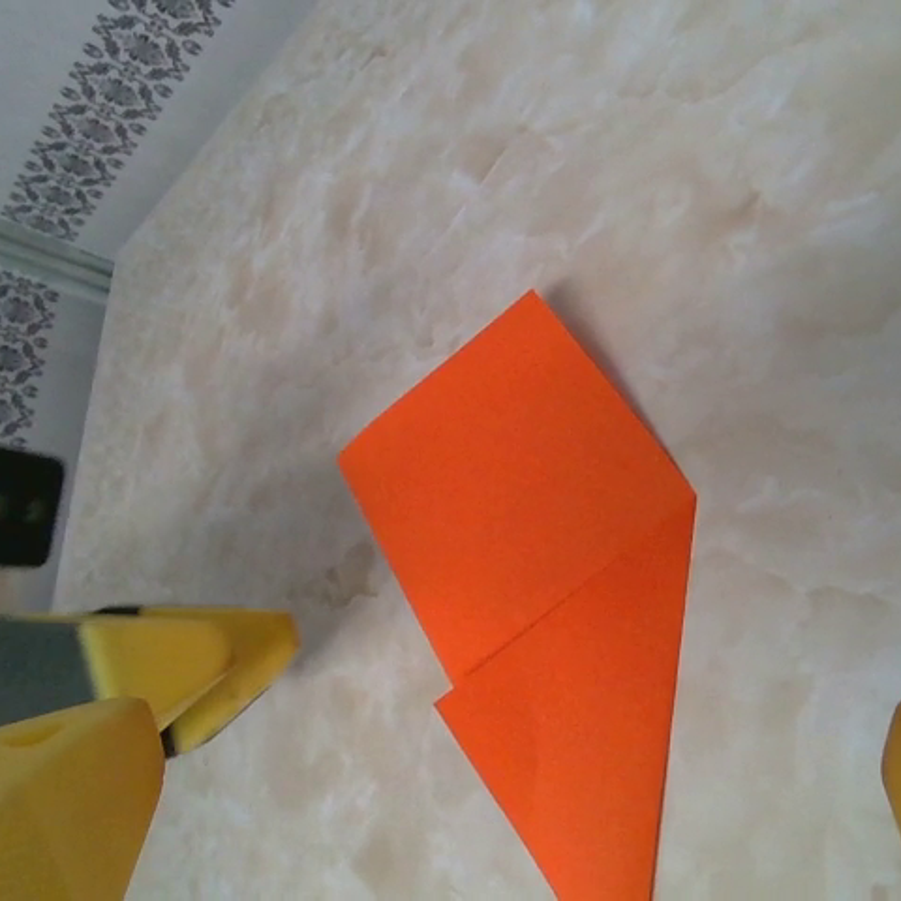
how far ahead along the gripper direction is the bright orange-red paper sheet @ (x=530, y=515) 13.6 cm
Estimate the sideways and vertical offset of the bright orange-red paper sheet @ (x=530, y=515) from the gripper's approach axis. right 0.3 cm; down 4.6 cm
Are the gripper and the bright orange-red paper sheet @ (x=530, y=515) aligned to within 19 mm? no
